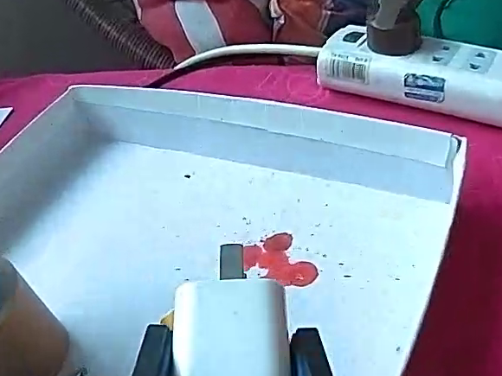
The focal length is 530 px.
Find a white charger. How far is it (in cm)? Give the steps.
Pixel: (232, 353)
Endpoints: (172, 340), (288, 338)
Size in the image = √((288 - 172)² + (340 - 338)²) = 116 px
True size ≈ 2.5 cm
Depth = focal length · true size / size in the image = 530 · 2.5 / 116 = 11.4 cm
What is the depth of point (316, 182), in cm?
28.0
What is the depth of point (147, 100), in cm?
31.7
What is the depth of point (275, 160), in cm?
29.1
